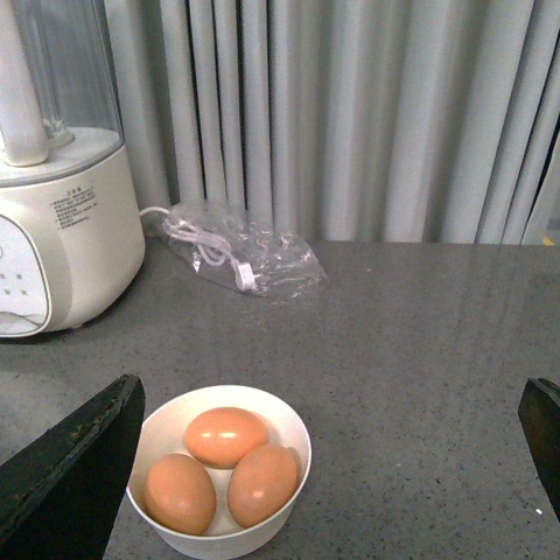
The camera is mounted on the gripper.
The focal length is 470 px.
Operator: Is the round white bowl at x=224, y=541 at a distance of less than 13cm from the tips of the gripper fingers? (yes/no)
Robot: No.
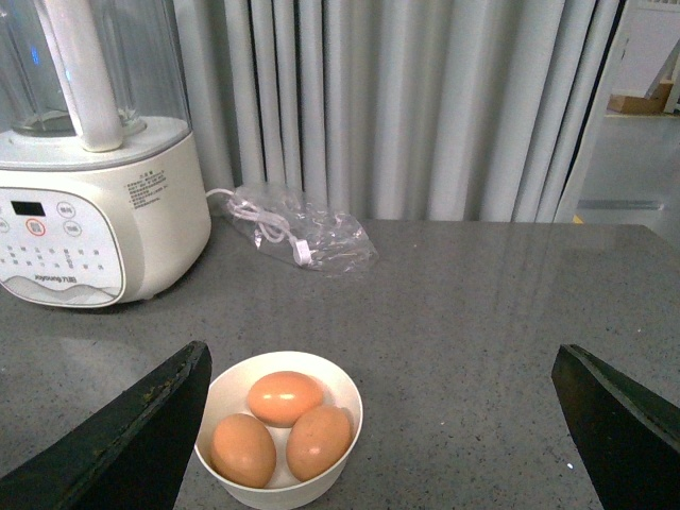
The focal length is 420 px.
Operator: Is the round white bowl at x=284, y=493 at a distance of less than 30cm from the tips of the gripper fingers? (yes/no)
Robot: Yes.
